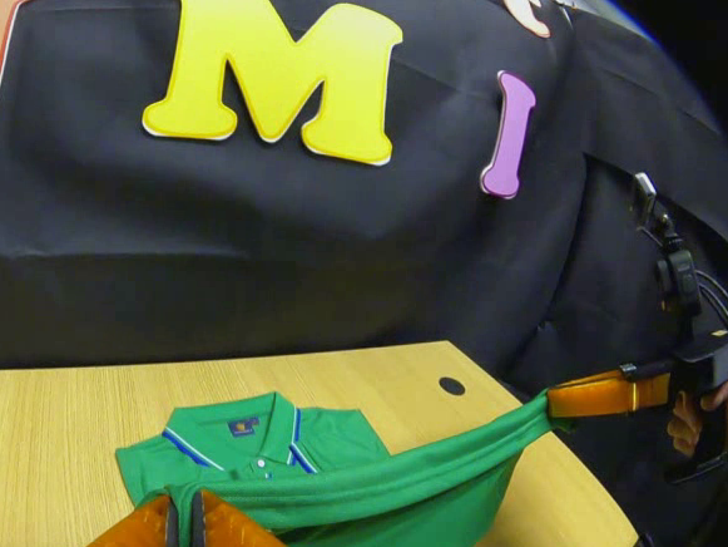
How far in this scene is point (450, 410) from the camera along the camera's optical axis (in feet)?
1.95

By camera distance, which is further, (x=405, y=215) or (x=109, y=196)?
(x=405, y=215)

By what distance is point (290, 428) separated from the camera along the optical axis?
0.43 m

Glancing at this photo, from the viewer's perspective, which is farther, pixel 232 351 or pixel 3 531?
pixel 232 351

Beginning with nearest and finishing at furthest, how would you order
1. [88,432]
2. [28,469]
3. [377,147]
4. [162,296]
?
1. [28,469]
2. [88,432]
3. [162,296]
4. [377,147]

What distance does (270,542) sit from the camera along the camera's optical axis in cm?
9.1

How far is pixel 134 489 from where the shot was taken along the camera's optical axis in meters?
0.27

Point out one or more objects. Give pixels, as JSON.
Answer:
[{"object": "green shirt", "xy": [358, 507]}]

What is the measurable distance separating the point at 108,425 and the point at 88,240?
244 mm

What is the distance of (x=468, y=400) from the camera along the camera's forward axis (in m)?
0.64

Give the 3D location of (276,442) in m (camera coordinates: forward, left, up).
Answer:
(0.403, 0.088, -0.212)

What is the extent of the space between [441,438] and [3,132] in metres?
0.69

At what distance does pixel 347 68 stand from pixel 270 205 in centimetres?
24.6

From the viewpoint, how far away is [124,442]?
0.32m

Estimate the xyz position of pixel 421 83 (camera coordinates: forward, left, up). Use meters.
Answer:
(0.563, -0.123, 0.329)

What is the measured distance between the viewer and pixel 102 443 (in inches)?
12.12

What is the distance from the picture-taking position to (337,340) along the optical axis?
0.66m

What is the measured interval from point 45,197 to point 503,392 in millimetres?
799
